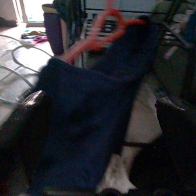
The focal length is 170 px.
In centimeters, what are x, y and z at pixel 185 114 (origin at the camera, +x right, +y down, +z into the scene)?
(3.9, 0.7, 7.6)

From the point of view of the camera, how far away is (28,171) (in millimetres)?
71

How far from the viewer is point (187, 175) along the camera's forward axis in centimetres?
7.5

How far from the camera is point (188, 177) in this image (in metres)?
0.07

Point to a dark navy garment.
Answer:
[91,106]

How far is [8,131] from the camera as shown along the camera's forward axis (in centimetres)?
5.9

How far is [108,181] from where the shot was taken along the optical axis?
786 mm

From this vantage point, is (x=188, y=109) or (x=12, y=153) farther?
(x=188, y=109)

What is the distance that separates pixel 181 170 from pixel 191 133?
21 mm

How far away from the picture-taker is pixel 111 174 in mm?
813

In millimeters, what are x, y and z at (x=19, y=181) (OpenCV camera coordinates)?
(-31, 33, 65)

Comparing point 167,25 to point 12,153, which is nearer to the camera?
point 12,153

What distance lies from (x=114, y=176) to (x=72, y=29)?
2.336ft

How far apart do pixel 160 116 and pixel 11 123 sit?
0.08 m

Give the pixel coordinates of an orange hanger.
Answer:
(104, 25)

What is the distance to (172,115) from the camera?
0.08 metres

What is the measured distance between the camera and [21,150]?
0.06 m

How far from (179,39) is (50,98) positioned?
0.90m

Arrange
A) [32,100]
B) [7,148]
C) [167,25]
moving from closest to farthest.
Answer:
[7,148]
[32,100]
[167,25]
